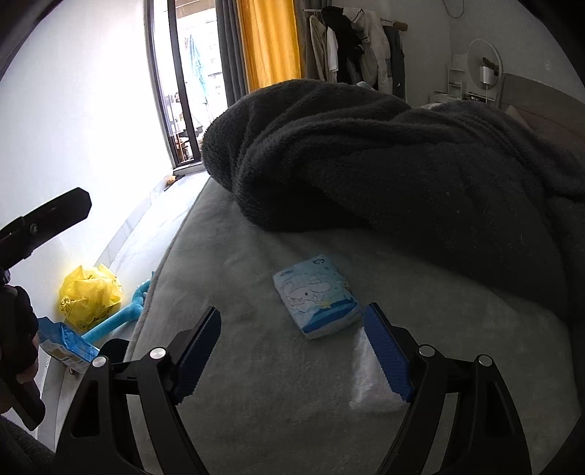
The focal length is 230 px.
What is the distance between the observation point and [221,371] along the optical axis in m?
0.14

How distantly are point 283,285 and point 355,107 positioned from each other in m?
0.24

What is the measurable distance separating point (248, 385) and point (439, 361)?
0.407ft

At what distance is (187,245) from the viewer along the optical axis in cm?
28.9

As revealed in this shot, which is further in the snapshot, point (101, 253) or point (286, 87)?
point (101, 253)

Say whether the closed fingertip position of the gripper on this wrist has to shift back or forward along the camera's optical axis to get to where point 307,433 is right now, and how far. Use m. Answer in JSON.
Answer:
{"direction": "back", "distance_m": 0.025}

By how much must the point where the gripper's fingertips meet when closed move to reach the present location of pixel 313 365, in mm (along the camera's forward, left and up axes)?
(18, -15, -50)

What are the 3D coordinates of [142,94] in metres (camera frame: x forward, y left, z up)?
(1.297, 1.315, 1.343)

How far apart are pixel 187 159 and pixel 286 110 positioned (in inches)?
91.95

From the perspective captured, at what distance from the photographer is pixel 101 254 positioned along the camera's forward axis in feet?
3.09

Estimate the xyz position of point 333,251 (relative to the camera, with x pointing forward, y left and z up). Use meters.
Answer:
(0.258, -0.048, -0.006)

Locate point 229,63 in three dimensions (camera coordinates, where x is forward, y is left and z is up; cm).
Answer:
(126.1, 48.1, 142.3)

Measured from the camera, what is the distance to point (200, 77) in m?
1.57

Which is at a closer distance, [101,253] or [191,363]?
[191,363]

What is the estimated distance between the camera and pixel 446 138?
19.9 cm

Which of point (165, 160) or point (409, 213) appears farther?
point (165, 160)

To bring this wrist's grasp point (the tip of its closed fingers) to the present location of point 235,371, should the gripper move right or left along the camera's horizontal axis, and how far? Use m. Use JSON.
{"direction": "left", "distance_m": 0.042}

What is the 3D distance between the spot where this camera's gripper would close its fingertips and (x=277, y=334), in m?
0.06

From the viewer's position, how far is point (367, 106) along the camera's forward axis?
251 mm

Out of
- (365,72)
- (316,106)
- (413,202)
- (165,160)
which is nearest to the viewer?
(413,202)

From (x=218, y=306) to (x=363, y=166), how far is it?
0.19m

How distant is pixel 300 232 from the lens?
0.29m

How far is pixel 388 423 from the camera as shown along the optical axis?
0.333ft

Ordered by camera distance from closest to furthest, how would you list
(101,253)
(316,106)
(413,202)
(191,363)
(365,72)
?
(191,363)
(413,202)
(316,106)
(101,253)
(365,72)

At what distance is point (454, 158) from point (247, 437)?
0.31m

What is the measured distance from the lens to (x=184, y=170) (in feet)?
6.49

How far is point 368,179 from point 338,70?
1607 mm
